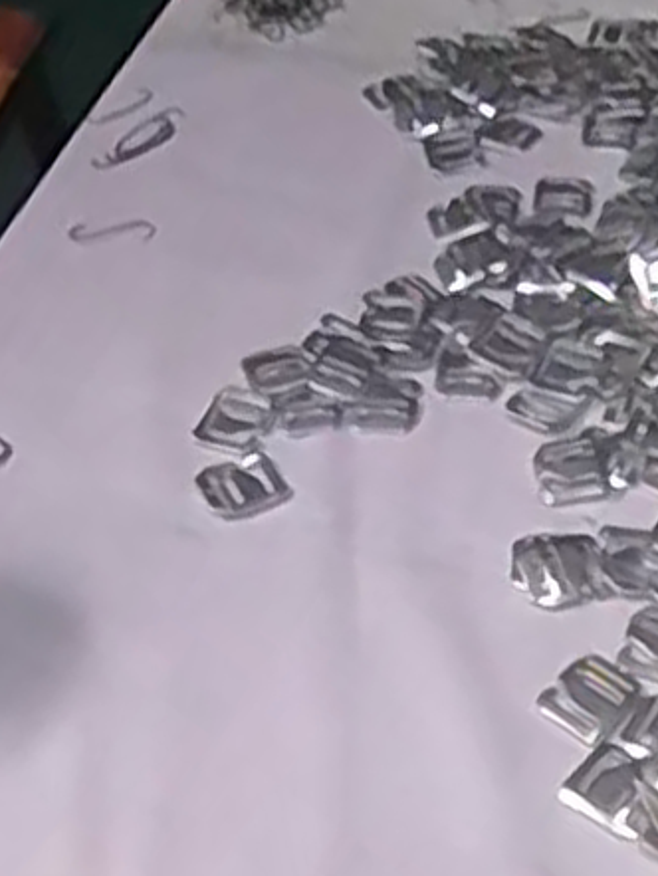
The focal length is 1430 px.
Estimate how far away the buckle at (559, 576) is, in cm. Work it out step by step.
Edge pixels: (509, 568), (599, 568)
Physical span ≈ 3.7 cm
Apparent span = 599 - 509 = 90 px
Distance = focal length * physical span / apparent span = 1430 * 3.7 / 90 = 58.8 cm
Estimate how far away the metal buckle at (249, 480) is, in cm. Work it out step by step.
Edge pixels: (204, 502), (279, 470)
Physical span ≈ 3.5 cm
Apparent span = sqrt((279 - 204)^2 + (502 - 470)^2) = 82 px
Distance = focal length * physical span / apparent span = 1430 * 3.5 / 82 = 61.0 cm
